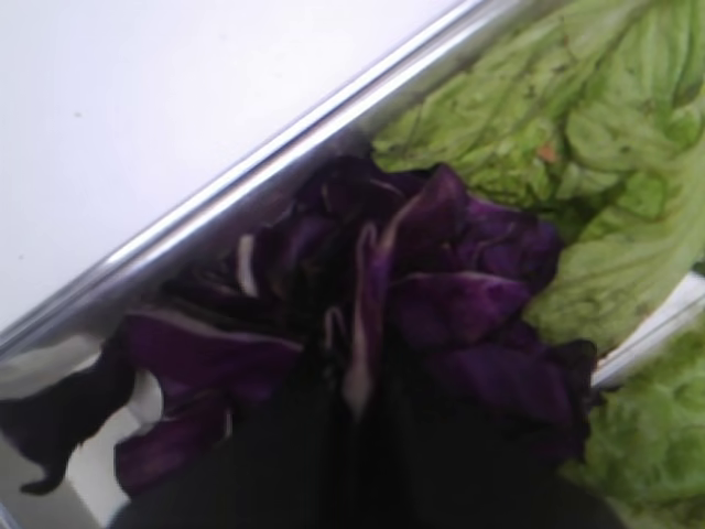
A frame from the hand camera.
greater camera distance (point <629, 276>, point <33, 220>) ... point <33, 220>
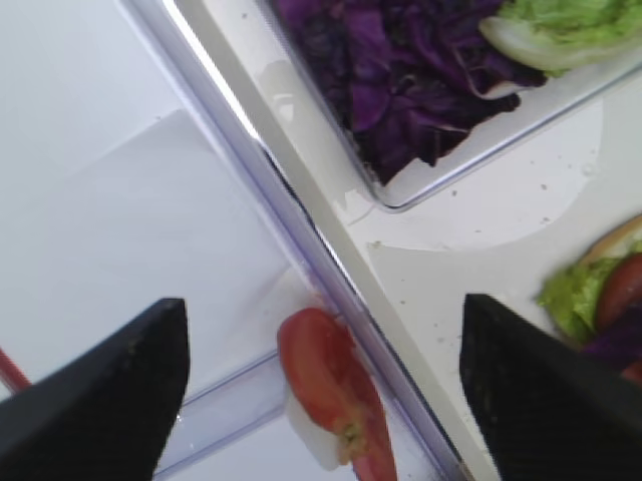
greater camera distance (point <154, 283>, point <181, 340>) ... point <154, 283>
